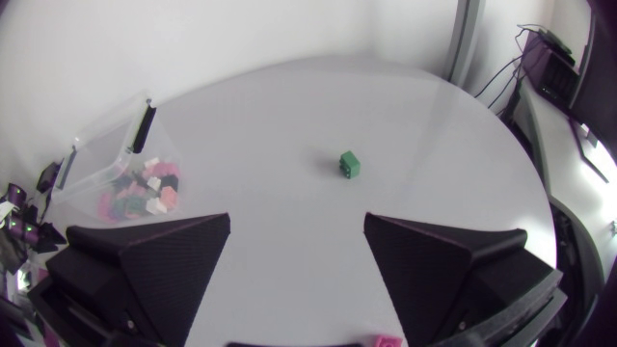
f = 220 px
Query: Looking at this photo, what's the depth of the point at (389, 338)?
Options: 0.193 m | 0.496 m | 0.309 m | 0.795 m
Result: 0.193 m
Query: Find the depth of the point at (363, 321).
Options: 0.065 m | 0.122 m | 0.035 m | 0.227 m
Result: 0.227 m
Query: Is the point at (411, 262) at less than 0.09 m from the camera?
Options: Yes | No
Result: Yes
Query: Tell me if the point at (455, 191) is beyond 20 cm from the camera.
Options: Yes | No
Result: Yes
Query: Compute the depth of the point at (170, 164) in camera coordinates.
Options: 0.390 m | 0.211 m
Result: 0.390 m
